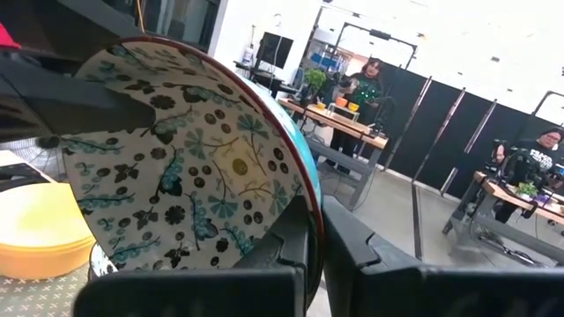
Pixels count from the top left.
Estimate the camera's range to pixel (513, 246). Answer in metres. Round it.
2.8 m.
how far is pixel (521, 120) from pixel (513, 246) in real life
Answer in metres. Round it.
1.5 m.
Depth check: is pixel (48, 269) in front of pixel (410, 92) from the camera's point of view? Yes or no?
Yes.
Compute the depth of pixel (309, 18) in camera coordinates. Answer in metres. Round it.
3.7 m.
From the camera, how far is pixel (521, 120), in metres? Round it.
3.4 m.
